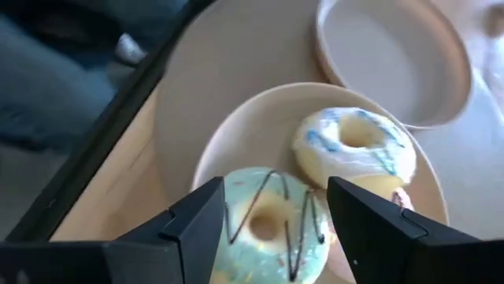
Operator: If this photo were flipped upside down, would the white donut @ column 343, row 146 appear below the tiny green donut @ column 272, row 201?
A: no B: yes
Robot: B: yes
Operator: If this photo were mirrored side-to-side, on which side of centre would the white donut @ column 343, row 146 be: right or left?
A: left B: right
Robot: A: left
